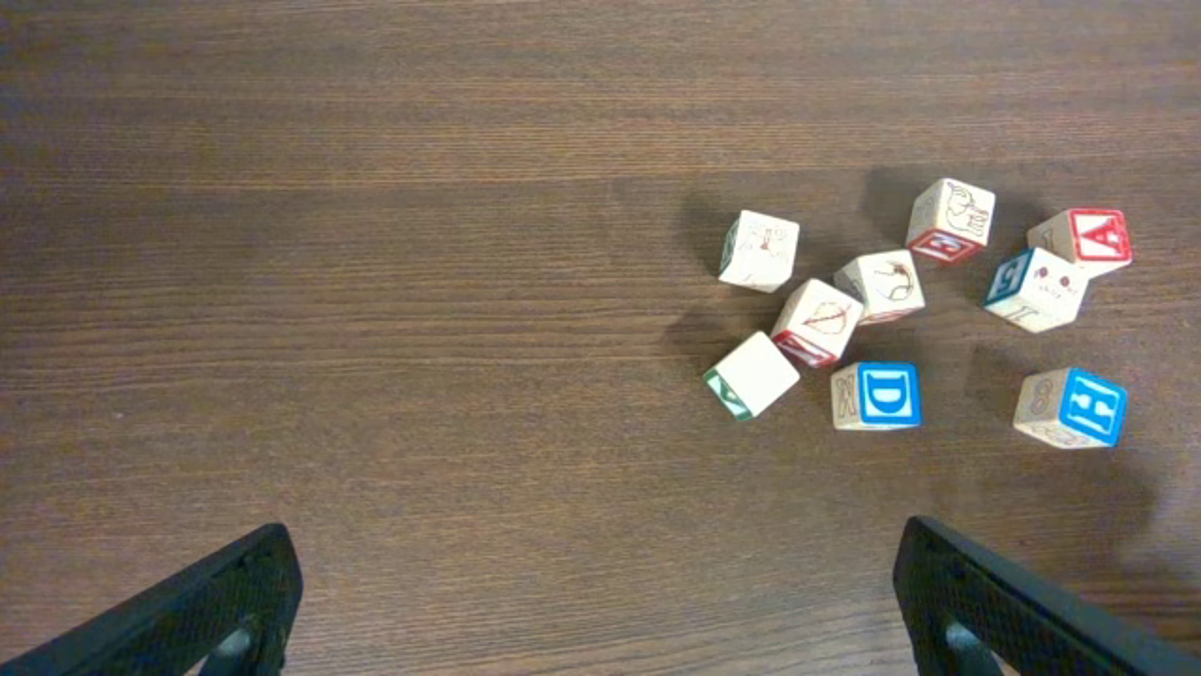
Grasp planning: width of the red-faced cube at pixel 952,207?
Roughly 3.9 centimeters.
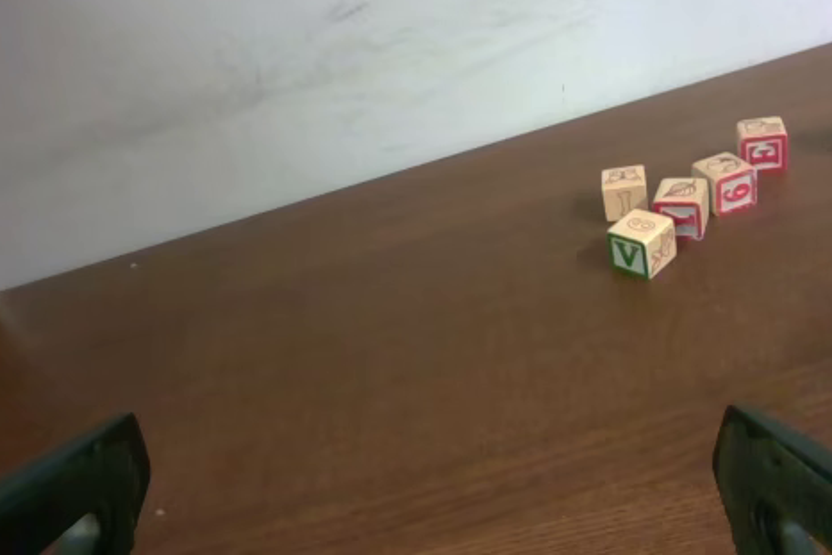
Grasp planning: width of the red-lettered cube at pixel 681,200?
Roughly 3.3 centimeters.
